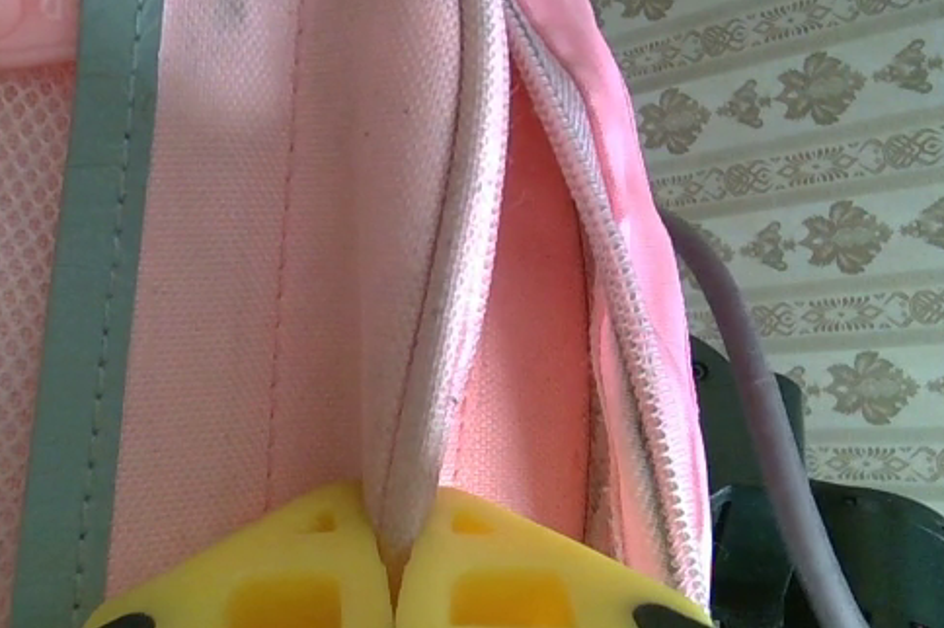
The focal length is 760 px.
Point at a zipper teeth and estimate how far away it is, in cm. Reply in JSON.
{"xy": [560, 114], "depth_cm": 9.5}
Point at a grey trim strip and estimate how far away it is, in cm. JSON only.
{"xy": [67, 517], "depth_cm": 8.5}
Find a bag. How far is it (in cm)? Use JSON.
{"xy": [361, 240], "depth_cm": 8.7}
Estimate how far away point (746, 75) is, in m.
0.737
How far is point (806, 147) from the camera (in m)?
0.711
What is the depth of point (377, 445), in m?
0.079
